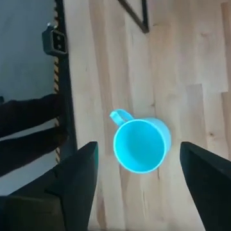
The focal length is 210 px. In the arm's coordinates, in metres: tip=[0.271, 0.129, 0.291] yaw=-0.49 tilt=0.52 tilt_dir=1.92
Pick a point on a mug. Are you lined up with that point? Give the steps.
Mug: at (141, 144)
Spot straight below the gripper: (194, 121)
Error right in the image: about -0.098 m
Error up in the image: about -0.046 m
Image right, in the arm's axes = (cos(yaw), sin(yaw)) = (cos(-0.49), sin(-0.49)) = (0.882, -0.471)
Image up, in the arm's axes = (-sin(yaw), cos(yaw)) = (0.471, 0.882)
Move = error right * image right + error up * image up = -0.098 * (0.882, -0.471) + (-0.046) * (0.471, 0.882) = (-0.108, 0.006) m
Goal = tip + move = (0.271, 0.129) + (-0.108, 0.006) = (0.163, 0.135) m
Length of the move = sqrt((-0.108)^2 + 0.006^2) = 0.108 m
Lined up (within 0.02 m)? 0.108 >= 0.02, so no
